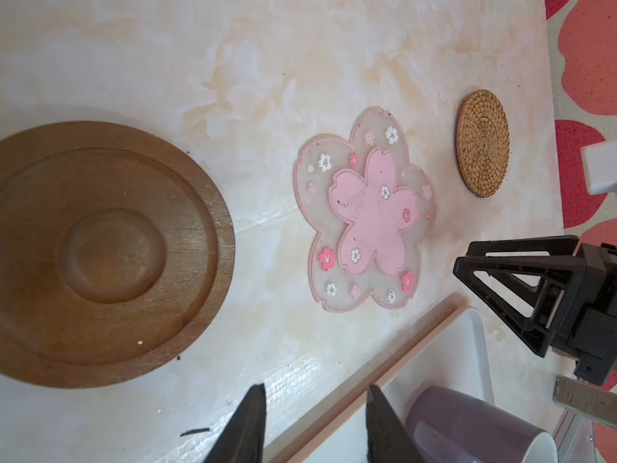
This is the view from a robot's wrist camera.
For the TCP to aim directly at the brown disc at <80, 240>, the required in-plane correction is 10.3 cm to the left and 2.9 cm up.
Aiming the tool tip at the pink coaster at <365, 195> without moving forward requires 3.9 cm to the right and 1.2 cm up.
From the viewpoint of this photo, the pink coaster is 22.5 cm away.
